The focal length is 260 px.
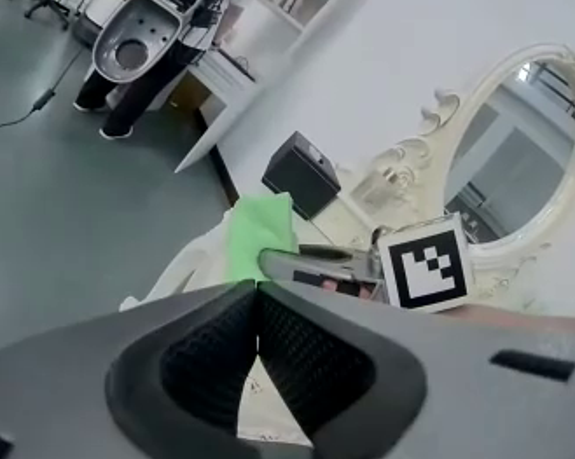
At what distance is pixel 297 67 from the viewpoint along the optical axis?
1.689 meters

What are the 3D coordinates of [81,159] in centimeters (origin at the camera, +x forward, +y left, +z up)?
(105.4, 103.5, 29.7)

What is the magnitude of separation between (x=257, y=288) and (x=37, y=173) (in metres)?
1.299

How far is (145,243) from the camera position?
1.140 meters

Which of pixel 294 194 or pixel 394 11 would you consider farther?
pixel 394 11

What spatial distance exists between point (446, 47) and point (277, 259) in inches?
66.66

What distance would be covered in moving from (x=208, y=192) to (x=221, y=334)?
1731 mm

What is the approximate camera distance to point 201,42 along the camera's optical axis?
1096 millimetres

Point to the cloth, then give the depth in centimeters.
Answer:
(257,232), 29.4 centimeters

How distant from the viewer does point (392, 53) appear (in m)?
1.365

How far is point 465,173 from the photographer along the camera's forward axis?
9.578ft

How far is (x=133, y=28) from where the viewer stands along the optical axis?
0.847 metres

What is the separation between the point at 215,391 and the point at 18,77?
6.214 feet

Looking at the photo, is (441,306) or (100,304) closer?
(441,306)

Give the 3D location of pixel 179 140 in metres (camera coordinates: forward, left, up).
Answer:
(1.835, 0.837, 0.665)

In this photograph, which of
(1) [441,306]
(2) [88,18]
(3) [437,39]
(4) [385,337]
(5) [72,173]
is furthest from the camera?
(2) [88,18]

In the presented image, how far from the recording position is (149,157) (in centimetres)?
146.8

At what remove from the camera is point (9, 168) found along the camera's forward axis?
72.9 centimetres
